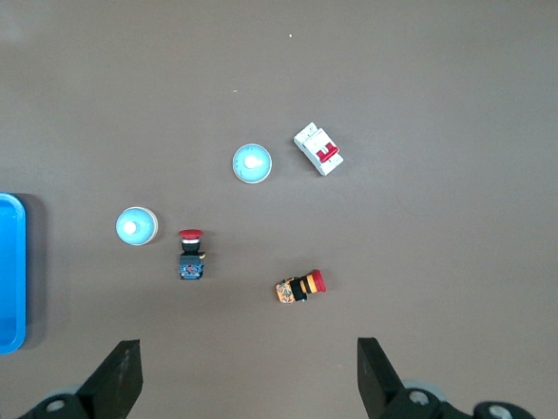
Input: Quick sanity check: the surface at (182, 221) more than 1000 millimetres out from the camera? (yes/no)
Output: No.
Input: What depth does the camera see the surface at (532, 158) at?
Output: 618 millimetres.
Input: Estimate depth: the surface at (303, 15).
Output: 602 millimetres.
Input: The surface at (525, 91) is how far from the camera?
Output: 613 millimetres.
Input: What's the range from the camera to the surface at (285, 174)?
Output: 612 millimetres.
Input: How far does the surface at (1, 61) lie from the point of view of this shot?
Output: 596 millimetres.
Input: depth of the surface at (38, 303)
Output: 613 millimetres.
